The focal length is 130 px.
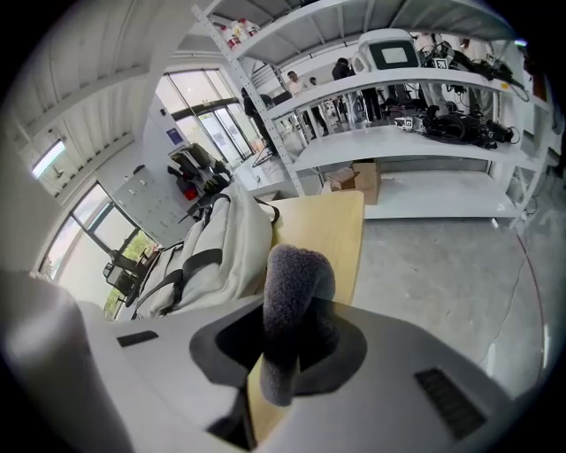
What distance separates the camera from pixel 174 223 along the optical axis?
7.909 ft

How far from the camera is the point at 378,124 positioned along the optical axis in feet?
6.49

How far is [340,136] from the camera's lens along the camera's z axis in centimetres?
91.3

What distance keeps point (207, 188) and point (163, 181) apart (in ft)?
3.51

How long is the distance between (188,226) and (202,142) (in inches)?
111.56

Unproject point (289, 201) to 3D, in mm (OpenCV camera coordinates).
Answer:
(21, -85, 398)

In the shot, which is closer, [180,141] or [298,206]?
[298,206]

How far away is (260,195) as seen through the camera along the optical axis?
1.98 metres

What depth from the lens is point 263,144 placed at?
5.05 meters

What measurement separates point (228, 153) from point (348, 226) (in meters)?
5.27

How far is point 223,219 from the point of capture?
0.23 metres

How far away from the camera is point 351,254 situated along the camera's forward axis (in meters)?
0.20

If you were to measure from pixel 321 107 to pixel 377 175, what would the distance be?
2.77m

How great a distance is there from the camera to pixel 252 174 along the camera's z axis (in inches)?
106.96

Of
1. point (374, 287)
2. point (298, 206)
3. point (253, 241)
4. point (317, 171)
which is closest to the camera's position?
point (253, 241)

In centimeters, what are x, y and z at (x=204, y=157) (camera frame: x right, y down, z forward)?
(-196.7, -183.0, 285.5)

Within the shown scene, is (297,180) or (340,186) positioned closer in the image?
(297,180)

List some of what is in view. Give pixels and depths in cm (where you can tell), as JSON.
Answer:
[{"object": "dark grey fleecy cloth", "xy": [296, 292], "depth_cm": 6.3}, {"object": "grey floor", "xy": [442, 257]}, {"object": "beige backpack", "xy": [217, 253], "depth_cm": 17.2}, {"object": "tan board", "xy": [326, 226], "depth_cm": 26.1}]
